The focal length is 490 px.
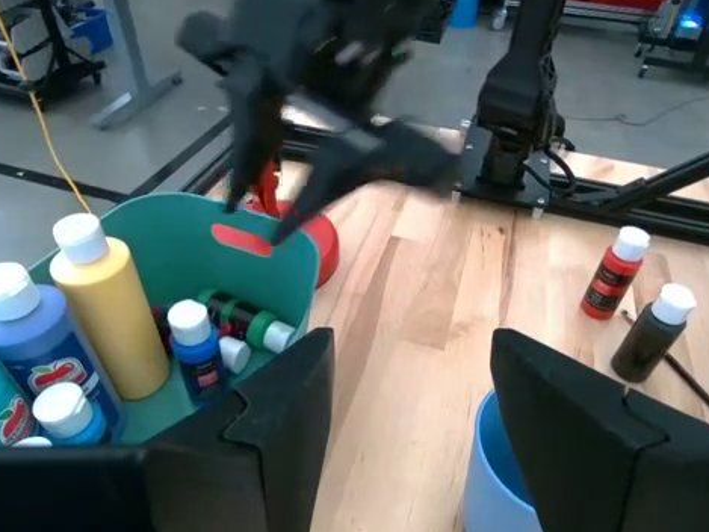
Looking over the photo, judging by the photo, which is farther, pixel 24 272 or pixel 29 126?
pixel 29 126

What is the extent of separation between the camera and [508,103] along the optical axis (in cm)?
55.4

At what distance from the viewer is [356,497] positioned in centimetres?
35.7

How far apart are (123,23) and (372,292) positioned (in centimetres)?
258.2

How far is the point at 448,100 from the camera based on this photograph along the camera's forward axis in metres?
2.94

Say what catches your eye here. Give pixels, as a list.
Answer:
- cup (499, 479)

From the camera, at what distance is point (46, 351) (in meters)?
0.30

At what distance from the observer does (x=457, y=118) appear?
2.75m

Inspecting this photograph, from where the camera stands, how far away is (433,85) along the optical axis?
307.9cm

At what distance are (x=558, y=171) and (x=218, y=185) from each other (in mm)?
462

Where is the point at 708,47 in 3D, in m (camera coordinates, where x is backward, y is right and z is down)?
(-3.247, 2.426, -1.499)

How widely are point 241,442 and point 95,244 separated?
1.016ft

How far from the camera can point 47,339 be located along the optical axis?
298 mm

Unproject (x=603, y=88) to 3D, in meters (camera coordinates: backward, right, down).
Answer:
(-3.134, 1.633, -1.163)

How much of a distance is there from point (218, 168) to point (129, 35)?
2.33m

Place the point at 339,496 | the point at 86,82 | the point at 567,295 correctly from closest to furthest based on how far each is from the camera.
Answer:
the point at 339,496 < the point at 567,295 < the point at 86,82

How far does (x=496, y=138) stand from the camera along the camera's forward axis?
606 mm

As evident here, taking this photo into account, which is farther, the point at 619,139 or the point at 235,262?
the point at 619,139
